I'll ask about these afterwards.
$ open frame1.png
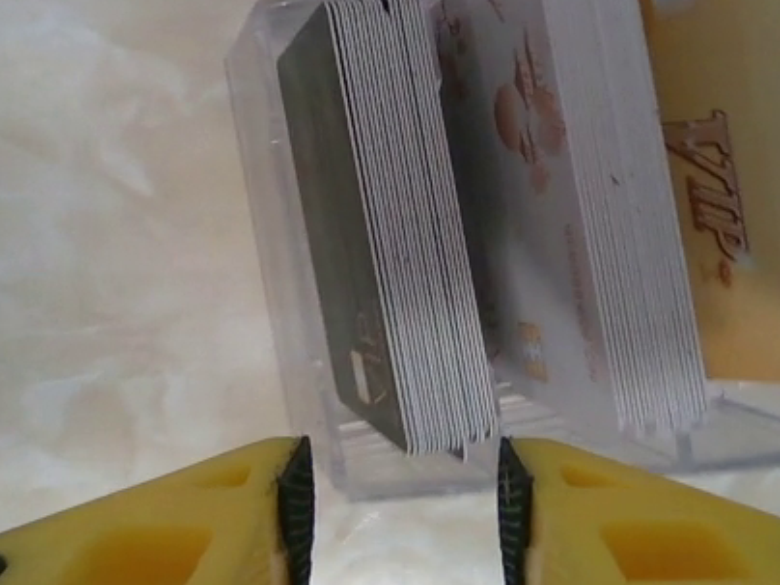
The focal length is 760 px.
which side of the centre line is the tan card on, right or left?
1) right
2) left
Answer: 1)
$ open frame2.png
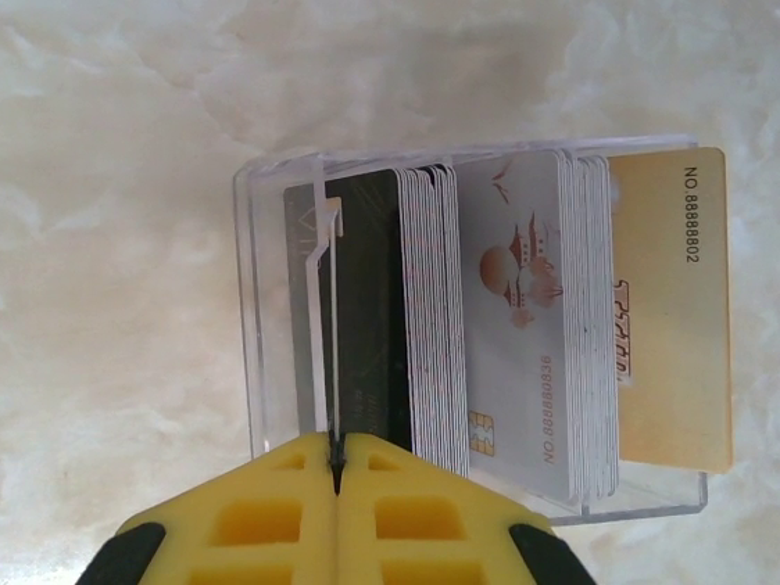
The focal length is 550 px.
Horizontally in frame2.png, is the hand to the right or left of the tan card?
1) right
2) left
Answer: 2)
